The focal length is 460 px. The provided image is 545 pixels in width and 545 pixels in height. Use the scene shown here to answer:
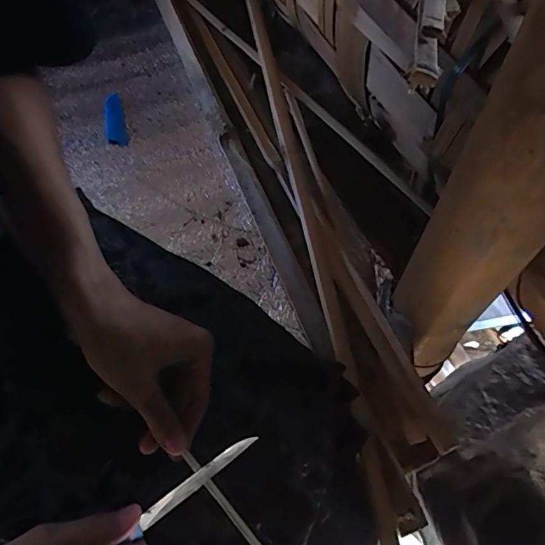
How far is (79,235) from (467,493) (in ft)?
1.675

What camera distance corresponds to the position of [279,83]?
2.164 ft

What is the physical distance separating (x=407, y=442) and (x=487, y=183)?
256 millimetres

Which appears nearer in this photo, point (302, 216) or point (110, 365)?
point (110, 365)

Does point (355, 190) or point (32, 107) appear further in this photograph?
point (355, 190)

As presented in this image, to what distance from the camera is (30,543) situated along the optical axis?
27.2cm

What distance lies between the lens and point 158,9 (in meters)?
0.747

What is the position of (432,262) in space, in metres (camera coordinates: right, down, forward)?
(0.130, -0.008, 0.377)

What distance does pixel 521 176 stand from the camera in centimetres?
27.2

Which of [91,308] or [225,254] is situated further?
[225,254]

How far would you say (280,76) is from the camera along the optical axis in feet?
2.192

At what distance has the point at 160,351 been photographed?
301mm

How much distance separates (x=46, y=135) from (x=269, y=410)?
0.256 metres

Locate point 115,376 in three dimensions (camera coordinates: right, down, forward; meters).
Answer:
(-0.099, 0.066, 0.294)

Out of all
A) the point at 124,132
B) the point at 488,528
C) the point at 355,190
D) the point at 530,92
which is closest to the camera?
the point at 530,92

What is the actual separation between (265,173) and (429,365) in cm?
29.9

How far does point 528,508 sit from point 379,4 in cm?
49.0

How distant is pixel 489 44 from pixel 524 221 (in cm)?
14.5

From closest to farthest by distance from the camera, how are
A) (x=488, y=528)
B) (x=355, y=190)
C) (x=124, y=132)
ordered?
(x=488, y=528) < (x=124, y=132) < (x=355, y=190)

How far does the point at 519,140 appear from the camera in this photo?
0.848 feet

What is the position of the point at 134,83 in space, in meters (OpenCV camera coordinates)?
(-0.202, -0.276, 0.678)

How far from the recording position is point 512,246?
318mm

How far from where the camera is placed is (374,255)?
0.562 meters
